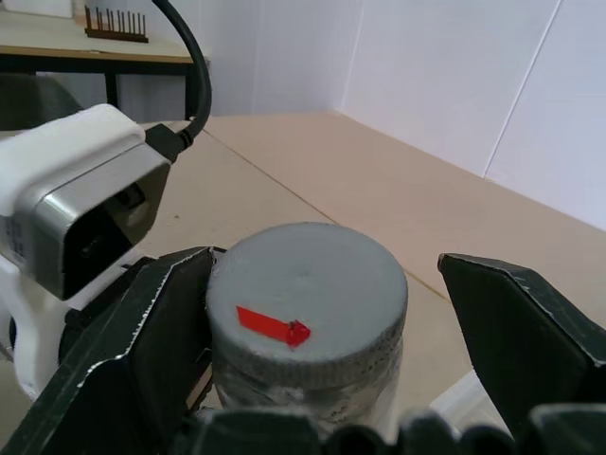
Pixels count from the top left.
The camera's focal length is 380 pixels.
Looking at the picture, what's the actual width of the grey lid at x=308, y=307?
1.6 in.
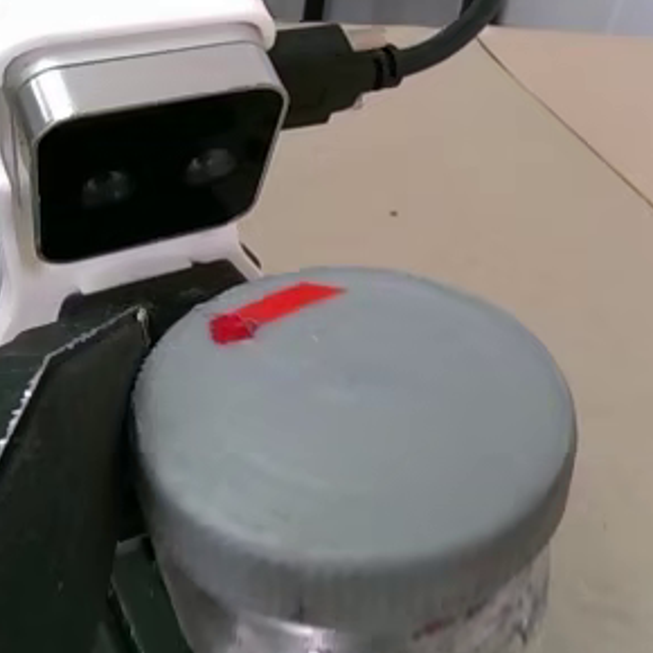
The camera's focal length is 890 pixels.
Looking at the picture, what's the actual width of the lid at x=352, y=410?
1.7 in.
